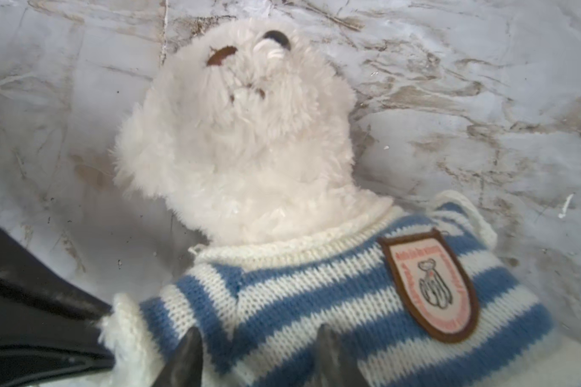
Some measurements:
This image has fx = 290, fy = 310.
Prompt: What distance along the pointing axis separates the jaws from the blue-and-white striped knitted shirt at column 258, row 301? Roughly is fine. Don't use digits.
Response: one centimetre

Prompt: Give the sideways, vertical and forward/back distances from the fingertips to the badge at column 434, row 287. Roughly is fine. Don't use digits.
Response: six centimetres to the right / one centimetre up / one centimetre forward

